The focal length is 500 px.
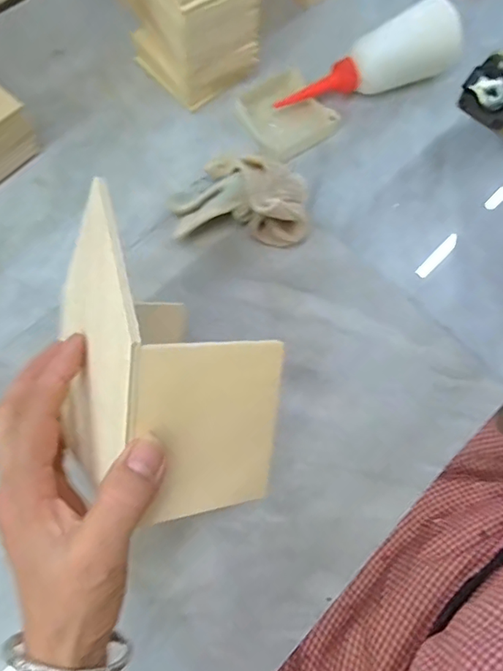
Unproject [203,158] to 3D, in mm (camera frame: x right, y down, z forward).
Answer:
(-44, -164, 462)

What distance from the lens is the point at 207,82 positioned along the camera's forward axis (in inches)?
17.89

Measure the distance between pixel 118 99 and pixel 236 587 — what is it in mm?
434

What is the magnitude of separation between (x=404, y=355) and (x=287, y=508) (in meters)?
0.152

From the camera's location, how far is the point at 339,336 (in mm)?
404

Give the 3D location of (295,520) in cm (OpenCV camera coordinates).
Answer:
(3.1, 13.2, 35.7)

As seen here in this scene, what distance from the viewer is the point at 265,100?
0.471 metres

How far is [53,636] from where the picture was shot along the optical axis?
213 mm

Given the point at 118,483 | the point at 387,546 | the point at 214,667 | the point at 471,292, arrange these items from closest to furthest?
the point at 118,483
the point at 214,667
the point at 387,546
the point at 471,292

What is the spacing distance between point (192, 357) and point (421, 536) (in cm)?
26.2

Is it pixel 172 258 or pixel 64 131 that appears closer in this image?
pixel 172 258

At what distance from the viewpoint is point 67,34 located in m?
0.500

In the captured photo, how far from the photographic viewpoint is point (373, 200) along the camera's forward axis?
45.6cm

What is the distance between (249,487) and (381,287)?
0.235 meters

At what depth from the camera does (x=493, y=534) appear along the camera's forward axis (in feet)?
1.165

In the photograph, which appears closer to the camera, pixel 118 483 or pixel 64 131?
pixel 118 483

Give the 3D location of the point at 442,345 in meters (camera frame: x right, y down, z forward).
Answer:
(0.156, 0.008, 0.409)

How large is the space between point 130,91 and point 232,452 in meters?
0.389

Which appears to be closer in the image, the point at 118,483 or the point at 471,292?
the point at 118,483

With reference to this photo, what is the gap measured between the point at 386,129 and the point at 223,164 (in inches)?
6.79

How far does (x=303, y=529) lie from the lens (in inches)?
13.99

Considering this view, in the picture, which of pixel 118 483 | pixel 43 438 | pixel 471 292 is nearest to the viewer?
pixel 118 483

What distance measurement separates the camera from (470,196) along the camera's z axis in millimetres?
469
